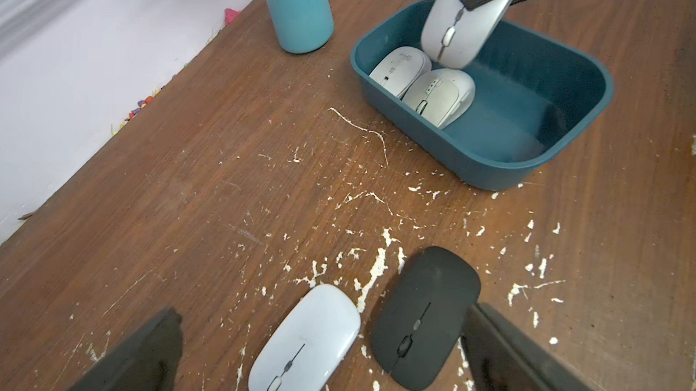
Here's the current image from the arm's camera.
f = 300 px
Operator: Scanning the image like a line of Arabic text, which would you come to first, the black mouse at (x=416, y=331) or the white mouse at (x=305, y=349)?
Robot: The black mouse
Operator: Is the gripper's left side, from the camera's view, the side facing the black mouse at (x=416, y=331)?
Robot: No
